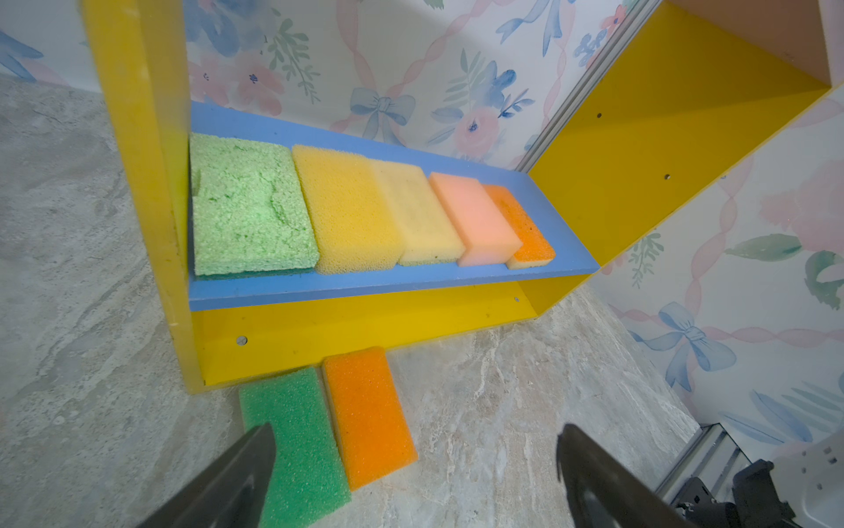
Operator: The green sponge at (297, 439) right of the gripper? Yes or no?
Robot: No
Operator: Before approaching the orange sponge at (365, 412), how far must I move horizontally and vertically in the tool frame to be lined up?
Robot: 4.8 centimetres left, 16.6 centimetres down
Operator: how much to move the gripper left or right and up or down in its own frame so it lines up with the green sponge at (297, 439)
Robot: 10.2 centimetres left, 15.4 centimetres down
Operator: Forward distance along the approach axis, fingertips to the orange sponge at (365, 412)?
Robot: 14.8 centimetres
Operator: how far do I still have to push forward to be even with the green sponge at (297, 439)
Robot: 11.2 centimetres
